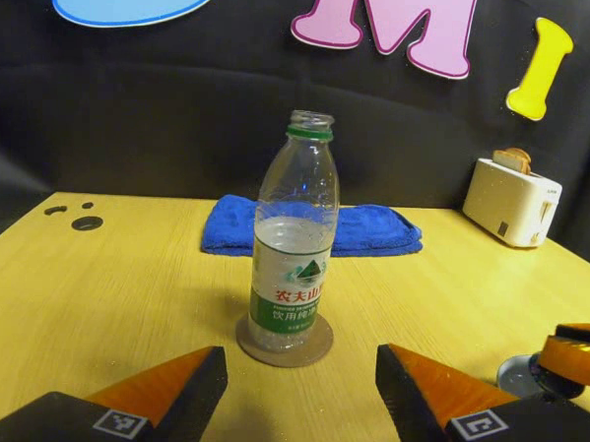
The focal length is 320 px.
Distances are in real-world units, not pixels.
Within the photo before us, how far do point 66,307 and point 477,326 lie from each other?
494 mm

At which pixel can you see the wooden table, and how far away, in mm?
(58, 300), 284 mm

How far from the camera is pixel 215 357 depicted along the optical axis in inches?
5.43

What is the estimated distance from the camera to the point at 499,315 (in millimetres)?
350

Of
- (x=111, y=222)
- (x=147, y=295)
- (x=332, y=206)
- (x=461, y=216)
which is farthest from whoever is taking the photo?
(x=461, y=216)

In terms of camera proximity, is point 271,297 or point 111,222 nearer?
point 271,297

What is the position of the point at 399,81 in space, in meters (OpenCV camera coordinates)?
(0.187, -0.280, 0.488)

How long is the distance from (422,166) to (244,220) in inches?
15.21

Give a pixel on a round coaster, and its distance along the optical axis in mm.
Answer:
(293, 358), 275 mm

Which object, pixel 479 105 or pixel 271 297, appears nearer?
pixel 271 297

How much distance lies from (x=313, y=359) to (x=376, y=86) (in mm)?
485

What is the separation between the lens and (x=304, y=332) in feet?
0.909

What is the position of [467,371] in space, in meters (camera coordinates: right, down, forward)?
(0.181, 0.183, 0.262)

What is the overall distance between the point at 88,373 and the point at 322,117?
319 millimetres

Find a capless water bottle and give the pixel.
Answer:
(295, 241)

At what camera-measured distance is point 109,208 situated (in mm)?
502

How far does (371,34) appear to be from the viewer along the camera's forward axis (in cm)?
42.5

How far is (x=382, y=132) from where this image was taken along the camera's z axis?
547 millimetres

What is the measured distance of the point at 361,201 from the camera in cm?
63.5

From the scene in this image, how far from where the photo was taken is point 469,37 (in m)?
0.446
